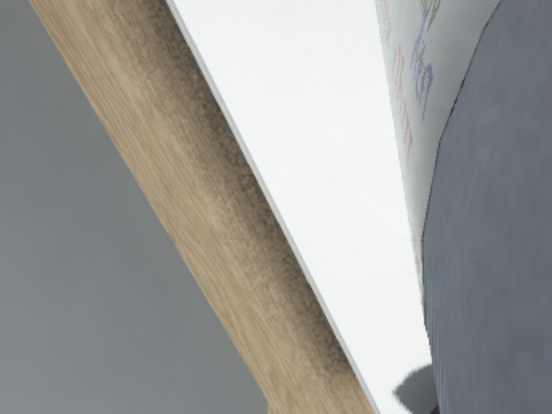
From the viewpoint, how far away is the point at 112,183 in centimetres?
87.4

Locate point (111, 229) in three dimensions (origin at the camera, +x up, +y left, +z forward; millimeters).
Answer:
(-22, 159, 839)

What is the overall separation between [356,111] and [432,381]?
75mm

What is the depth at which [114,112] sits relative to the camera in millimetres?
886

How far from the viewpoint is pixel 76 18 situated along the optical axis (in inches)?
32.63

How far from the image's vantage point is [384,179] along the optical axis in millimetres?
173

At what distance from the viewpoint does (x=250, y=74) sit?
0.527 feet

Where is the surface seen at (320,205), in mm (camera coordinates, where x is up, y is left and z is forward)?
(0, -9, 177)

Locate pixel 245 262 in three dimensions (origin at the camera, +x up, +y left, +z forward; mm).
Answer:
(-64, 35, 990)

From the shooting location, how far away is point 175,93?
2.855 feet

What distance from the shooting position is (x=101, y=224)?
82.3 cm

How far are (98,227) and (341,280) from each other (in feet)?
2.141

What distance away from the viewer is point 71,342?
0.708 m

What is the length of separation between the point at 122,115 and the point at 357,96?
749 millimetres

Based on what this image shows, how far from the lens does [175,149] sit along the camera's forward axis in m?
0.908
